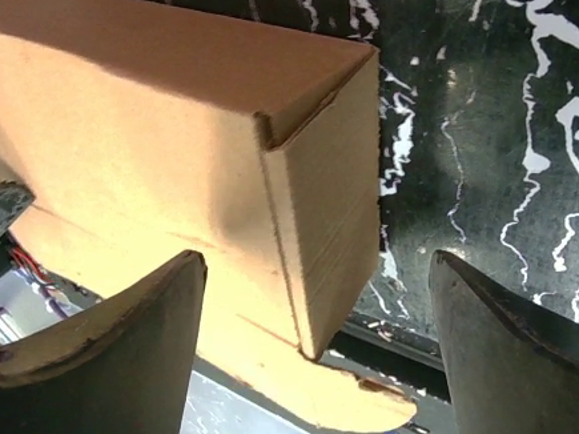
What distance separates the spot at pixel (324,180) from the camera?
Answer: The depth is 13.9 cm.
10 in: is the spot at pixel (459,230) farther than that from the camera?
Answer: no
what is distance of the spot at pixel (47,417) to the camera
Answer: It's roughly 6.7 cm from the lens.
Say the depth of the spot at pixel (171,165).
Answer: Somewhere near 14.7 cm.
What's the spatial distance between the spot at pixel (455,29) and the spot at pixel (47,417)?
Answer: Around 11.8 cm.
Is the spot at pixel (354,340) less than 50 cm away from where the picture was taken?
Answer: yes
